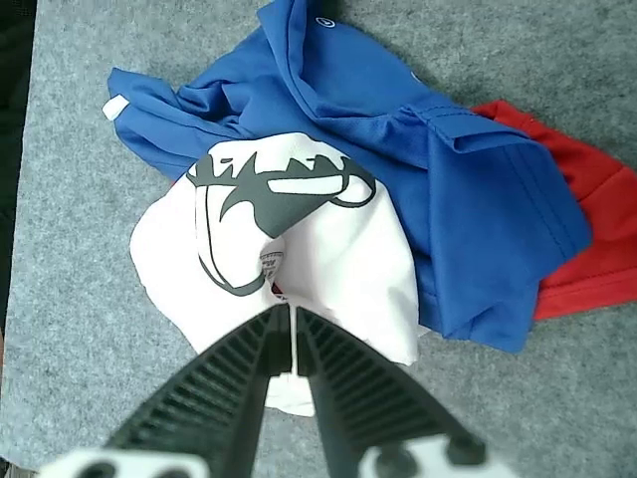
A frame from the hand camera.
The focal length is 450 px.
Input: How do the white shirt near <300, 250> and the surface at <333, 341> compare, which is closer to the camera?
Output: the surface at <333, 341>
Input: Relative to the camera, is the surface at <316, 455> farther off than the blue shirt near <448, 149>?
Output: yes
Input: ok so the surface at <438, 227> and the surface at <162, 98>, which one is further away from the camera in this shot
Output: the surface at <162, 98>
